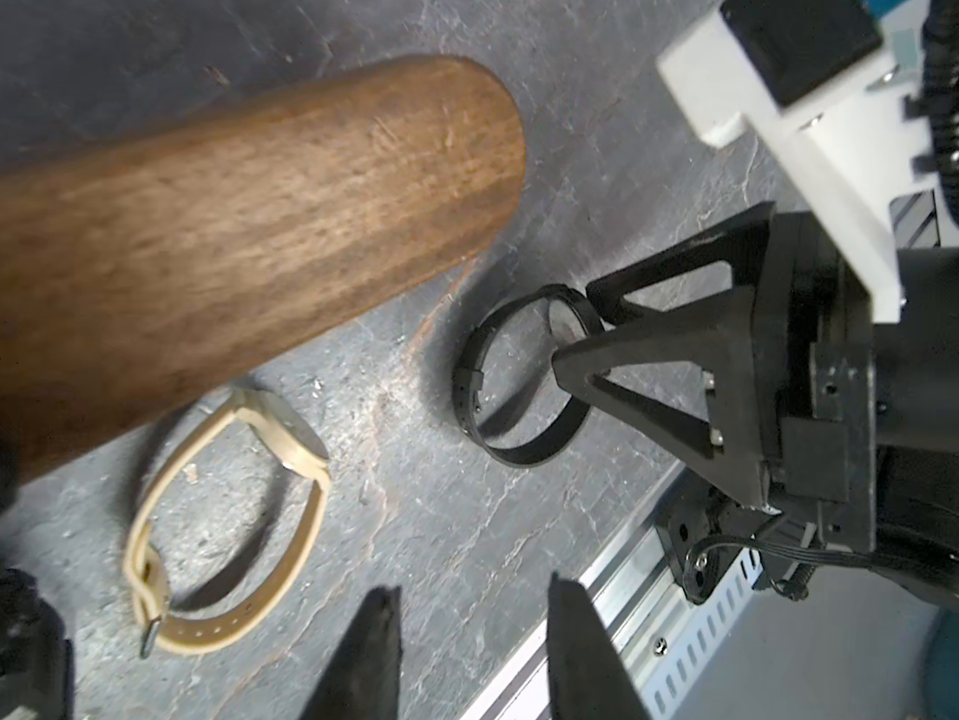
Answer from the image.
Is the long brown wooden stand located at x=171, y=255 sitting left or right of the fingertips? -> left
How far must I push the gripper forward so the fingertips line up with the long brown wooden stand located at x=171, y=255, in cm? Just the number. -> 3.5
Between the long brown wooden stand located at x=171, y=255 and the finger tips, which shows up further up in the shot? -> the long brown wooden stand located at x=171, y=255
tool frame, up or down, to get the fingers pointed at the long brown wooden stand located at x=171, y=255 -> up
